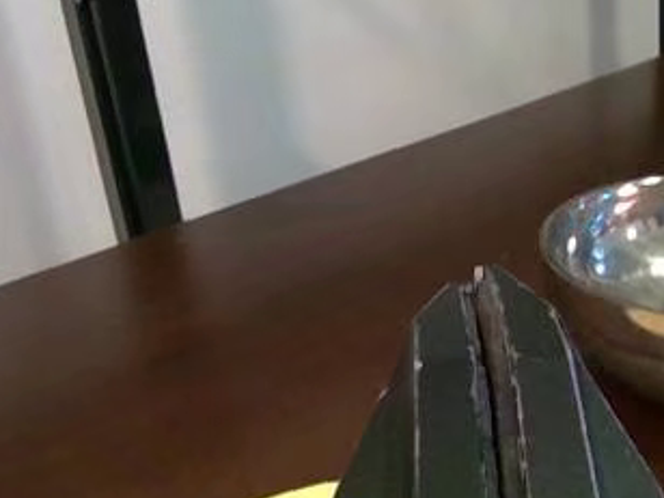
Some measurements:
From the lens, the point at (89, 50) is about 751 mm away.
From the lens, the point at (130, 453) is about 423 mm away.
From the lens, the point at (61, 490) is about 405 mm away.
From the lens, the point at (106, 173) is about 811 mm away.
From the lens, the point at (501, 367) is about 85 mm away.
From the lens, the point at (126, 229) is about 817 mm away.
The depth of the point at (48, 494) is 403 mm.
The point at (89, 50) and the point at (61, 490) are 452 mm apart.
